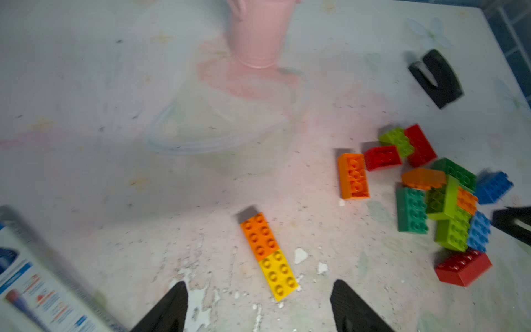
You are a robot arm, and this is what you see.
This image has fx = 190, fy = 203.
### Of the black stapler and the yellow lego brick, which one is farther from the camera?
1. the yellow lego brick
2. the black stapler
2

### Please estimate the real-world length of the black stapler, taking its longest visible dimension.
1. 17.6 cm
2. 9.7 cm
2

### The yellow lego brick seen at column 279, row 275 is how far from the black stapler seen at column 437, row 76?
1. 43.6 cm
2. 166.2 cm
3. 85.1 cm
1

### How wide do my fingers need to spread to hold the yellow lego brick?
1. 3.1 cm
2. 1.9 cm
1

